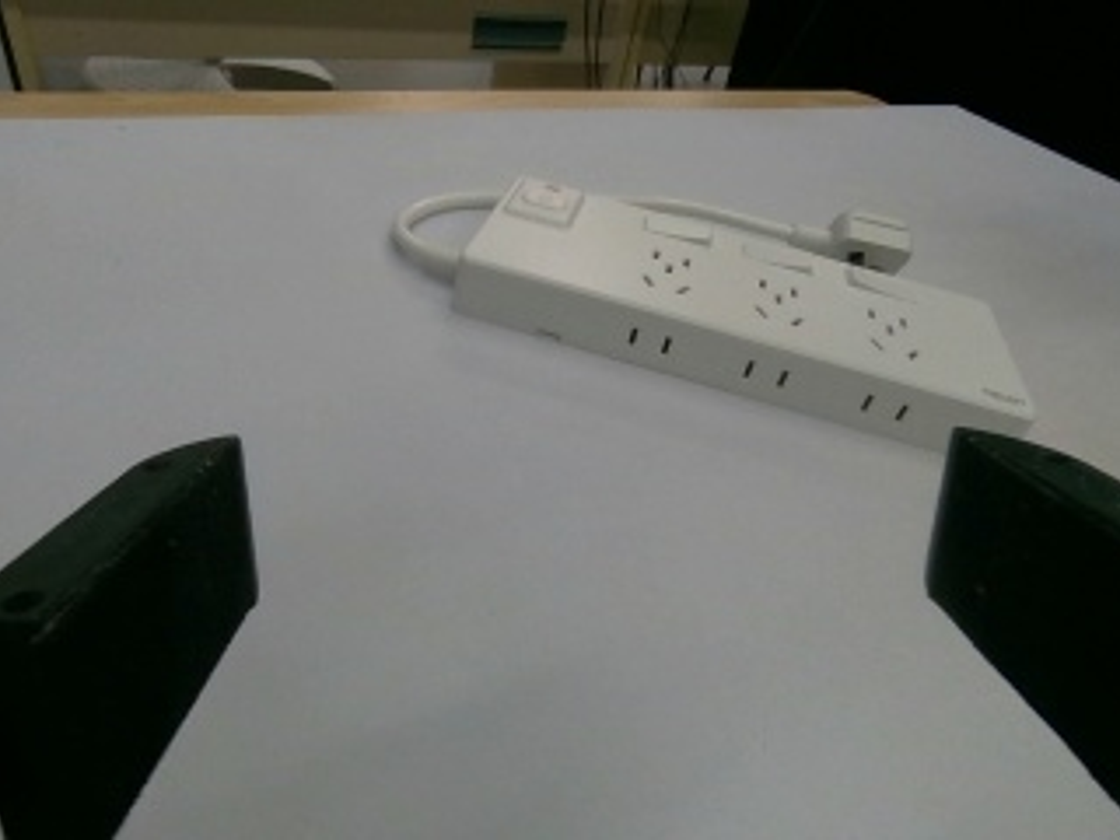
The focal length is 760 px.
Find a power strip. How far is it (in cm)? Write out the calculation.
Location: (687, 295)
Endpoints: (492, 215), (1013, 364)
Apparent size = √((1013 − 492)² + (364 − 215)²) = 542 px
Real size ≈ 20.9 cm
Distance = focal length × real size ÷ apparent size = 760 × 20.9 ÷ 542 = 29.3 cm
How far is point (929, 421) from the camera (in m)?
0.271
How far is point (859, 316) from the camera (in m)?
0.295
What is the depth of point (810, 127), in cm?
55.4
